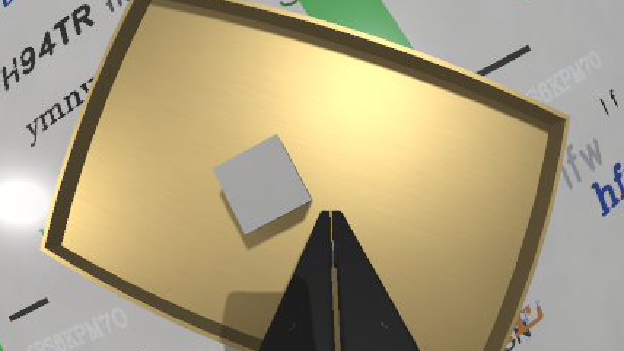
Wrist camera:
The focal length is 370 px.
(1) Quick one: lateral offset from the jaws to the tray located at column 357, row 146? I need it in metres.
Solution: Estimate: 0.015 metres to the right.
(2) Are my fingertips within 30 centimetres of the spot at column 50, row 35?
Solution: yes
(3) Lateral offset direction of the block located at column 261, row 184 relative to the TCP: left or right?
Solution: Hmm, left.
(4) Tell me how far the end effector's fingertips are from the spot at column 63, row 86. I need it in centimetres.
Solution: About 17.0 centimetres straight-line.
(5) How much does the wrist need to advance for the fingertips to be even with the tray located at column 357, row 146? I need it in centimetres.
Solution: 4.2 centimetres in the pointing direction.
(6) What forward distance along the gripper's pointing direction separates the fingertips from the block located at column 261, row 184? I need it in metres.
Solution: It's 0.009 metres.
